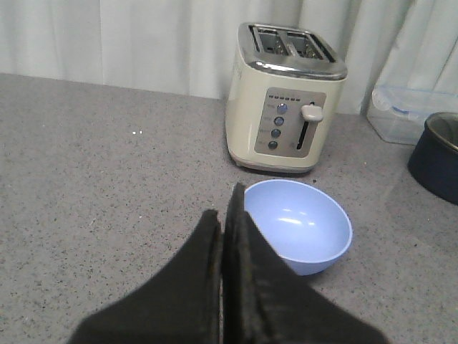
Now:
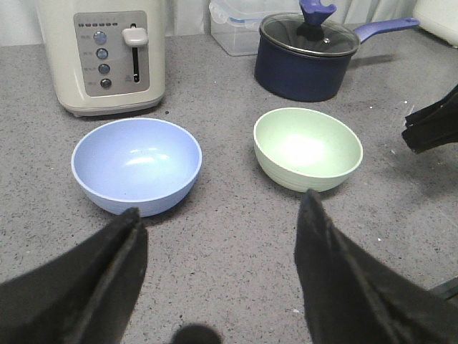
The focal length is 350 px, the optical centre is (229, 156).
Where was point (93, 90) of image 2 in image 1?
[260, 148]
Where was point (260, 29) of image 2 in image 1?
[426, 124]
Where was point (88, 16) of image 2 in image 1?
[279, 90]
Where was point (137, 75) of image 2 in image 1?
[300, 143]
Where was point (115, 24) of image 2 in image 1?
[298, 100]
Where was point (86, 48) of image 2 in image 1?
[268, 114]
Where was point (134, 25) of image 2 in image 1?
[312, 103]
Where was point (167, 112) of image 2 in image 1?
[314, 181]
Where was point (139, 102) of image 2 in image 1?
[294, 166]
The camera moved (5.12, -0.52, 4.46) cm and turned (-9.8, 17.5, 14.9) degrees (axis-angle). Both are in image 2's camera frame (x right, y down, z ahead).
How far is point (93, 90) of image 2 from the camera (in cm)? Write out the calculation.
Same point in image 1: (260, 148)
Lens distortion: small
With the camera's turn undone = (260, 148) rotated by (9.8, -17.5, -14.9) degrees = (141, 93)
Disparity in x = 141 − 93 = 48 px
Pixels from centre = 141 − 229 = -88 px
Depth = (focal length × move right − pixels from centre × move ahead) / disparity = (350 × 5.12 − (-88) × 4.46) / 48 = (1792 − (-392.48)) / 48 = 2184.48 / 48 = 45.5 cm
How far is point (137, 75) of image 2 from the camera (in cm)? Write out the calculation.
Same point in image 1: (300, 143)
Lens distortion: small
With the camera's turn undone = (300, 143) rotated by (9.8, -17.5, -14.9) degrees = (180, 79)
Disparity in x = 180 − 137 = 43 px
Pixels from centre = 180 − 229 = -49 px
Depth = (focal length × move right − pixels from centre × move ahead) / disparity = (350 × 5.12 − (-49) × 4.46) / 43 = (1792 − (-218.54)) / 43 = 2010.54 / 43 = 46.8 cm
